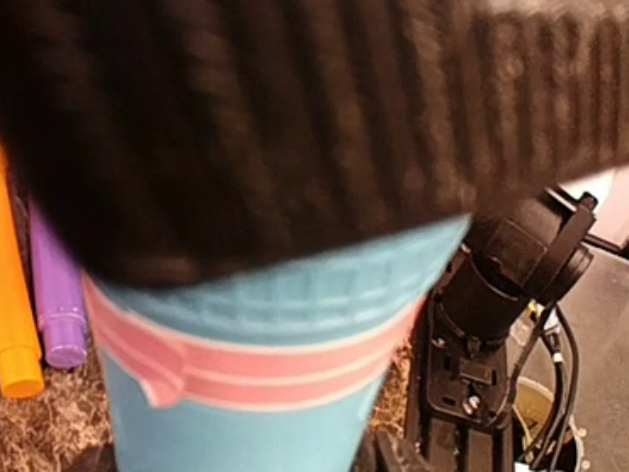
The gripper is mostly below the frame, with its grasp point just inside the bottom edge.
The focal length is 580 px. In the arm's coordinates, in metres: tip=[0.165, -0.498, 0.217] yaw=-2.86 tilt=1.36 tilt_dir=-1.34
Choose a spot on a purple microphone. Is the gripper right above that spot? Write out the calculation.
Purple microphone: pixel (60, 296)
Where the gripper would land: below the image
Gap right in the image ≈ -0.064 m
Gap up in the image ≈ 0.181 m
Image right, in the arm's axes = (cos(yaw), sin(yaw)) = (cos(-2.86), sin(-2.86)) = (-0.961, -0.278)
Image up, in the arm's axes = (-sin(yaw), cos(yaw)) = (0.278, -0.961)
Move = gap right * image right + gap up * image up = -0.064 * (-0.961, -0.278) + 0.181 * (0.278, -0.961) = (0.112, -0.156) m
New position = tip + move = (0.165, -0.498) + (0.112, -0.156) = (0.277, -0.654) m
Length of the move = sqrt(0.112^2 + (-0.156)^2) = 0.192 m
Lined up (within 0.02 m)? 0.192 >= 0.02, so no
